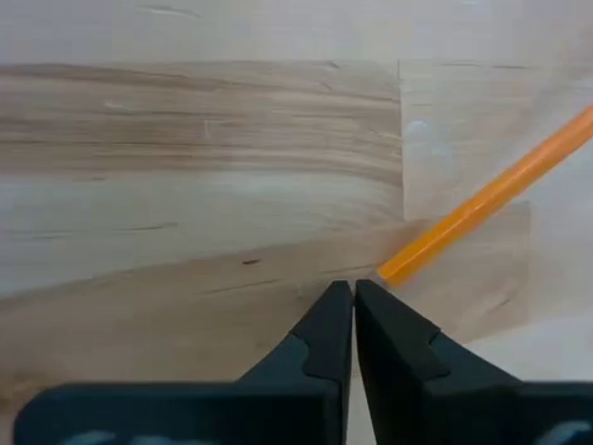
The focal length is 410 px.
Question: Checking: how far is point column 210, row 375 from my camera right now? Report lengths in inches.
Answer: 4.0 inches

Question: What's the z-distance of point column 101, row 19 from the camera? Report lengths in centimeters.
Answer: 8.2 centimeters

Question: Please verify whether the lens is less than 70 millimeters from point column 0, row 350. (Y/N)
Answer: N

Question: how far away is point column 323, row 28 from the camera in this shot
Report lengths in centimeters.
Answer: 9.4 centimeters

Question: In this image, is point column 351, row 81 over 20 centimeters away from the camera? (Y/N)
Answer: N

